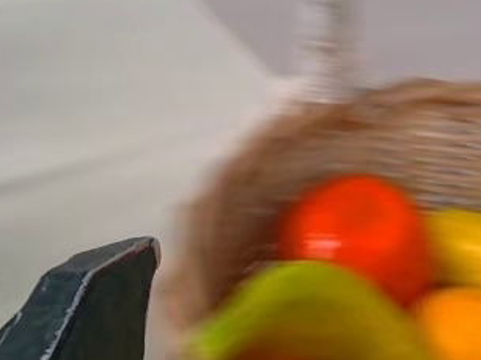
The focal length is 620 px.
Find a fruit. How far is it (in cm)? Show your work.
Position in the image: (359, 224)
Edges: (294, 204), (428, 255)
Size in the image = sqrt((428 - 294)^2 + (255 - 204)^2) = 143 px
True size: about 5.7 cm
Distance from the camera = focal length * true size / size in the image = 620 * 5.7 / 143 = 24.7 cm
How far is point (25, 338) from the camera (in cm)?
6.5
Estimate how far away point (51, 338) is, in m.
0.065
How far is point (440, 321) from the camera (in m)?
0.228
